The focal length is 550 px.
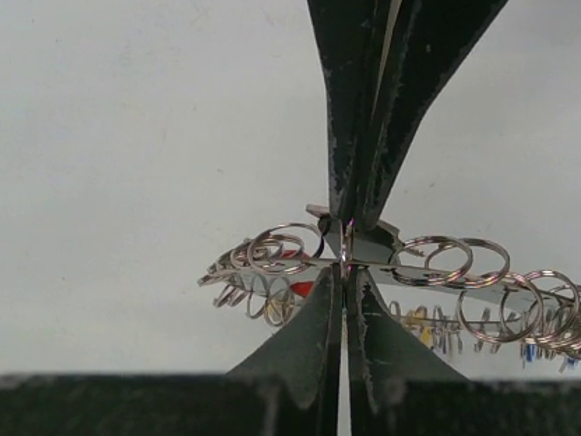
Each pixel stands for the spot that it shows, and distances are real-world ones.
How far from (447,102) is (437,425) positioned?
42.8cm

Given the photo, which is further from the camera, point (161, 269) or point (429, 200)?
point (161, 269)

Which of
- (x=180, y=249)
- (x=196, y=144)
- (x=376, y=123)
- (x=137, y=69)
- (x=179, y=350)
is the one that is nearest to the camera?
(x=376, y=123)

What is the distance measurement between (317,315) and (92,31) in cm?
61.5

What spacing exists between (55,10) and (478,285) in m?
0.655

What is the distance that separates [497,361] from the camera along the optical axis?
351 millimetres

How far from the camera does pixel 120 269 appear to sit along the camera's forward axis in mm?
503

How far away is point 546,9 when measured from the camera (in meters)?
0.422

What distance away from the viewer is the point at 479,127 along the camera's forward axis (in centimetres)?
41.1

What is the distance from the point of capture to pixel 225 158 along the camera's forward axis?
0.498 metres

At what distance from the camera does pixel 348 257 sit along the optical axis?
154 mm

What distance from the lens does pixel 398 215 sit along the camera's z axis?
1.355 ft

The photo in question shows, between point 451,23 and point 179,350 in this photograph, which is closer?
point 451,23

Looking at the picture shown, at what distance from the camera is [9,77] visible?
65.8cm

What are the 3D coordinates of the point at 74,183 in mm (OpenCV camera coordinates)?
(-211, -34, 560)

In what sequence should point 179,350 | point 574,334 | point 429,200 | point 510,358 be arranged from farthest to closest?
point 179,350 → point 429,200 → point 510,358 → point 574,334

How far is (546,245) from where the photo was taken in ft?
1.188

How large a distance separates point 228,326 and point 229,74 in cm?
24.0

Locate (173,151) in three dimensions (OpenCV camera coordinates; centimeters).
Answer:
(-10.8, -6.2, 52.5)

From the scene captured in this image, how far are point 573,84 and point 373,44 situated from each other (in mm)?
359

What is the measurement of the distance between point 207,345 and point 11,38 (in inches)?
18.73

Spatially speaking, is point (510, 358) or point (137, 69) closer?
point (510, 358)

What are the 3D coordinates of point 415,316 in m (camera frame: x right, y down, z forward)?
(0.089, 0.070, 0.382)
